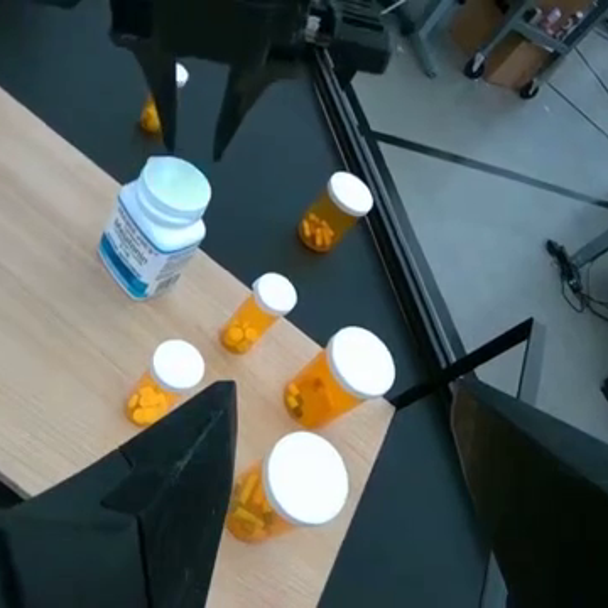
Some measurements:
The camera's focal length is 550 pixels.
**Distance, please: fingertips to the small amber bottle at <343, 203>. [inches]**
15.2 inches

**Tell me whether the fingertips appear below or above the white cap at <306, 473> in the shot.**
above

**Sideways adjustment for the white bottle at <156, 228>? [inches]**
left 3.4 inches

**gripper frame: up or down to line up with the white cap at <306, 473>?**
down

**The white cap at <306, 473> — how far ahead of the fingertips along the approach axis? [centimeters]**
12.4 centimeters

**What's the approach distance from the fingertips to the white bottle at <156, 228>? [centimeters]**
19.6 centimeters

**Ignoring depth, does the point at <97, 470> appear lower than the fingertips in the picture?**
yes

